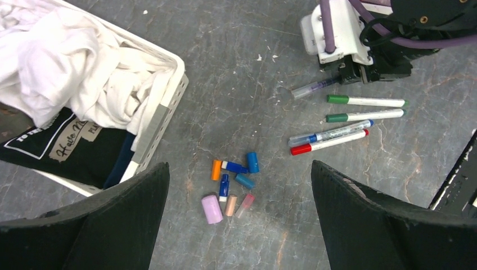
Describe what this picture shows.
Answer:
A dark gray speckled surface holds a white bin of cloth items, a row of markers and a scattering of small colored caps, with another robotic gripper at the upper right and dark gripper fingers at the bottom edge.
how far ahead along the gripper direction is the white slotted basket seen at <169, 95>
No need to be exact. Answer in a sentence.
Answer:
The remaining forward travel before the fingers are even with the white slotted basket seen at <169, 95> is 0.15 m.
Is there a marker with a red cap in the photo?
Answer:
Yes, there is.
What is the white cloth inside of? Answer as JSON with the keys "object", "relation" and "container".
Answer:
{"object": "white cloth", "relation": "in", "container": "white basket"}
